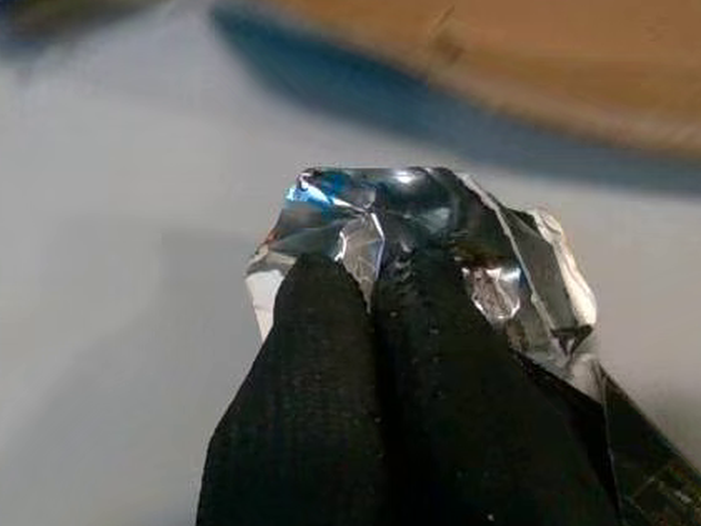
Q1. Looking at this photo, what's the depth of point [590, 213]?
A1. ~13.5 cm

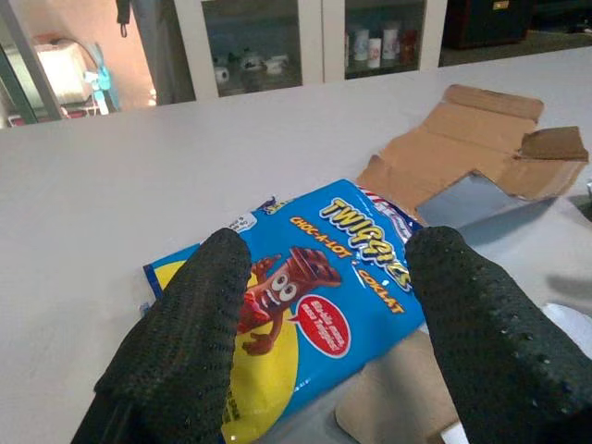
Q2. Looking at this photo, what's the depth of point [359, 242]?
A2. ~18.7 cm

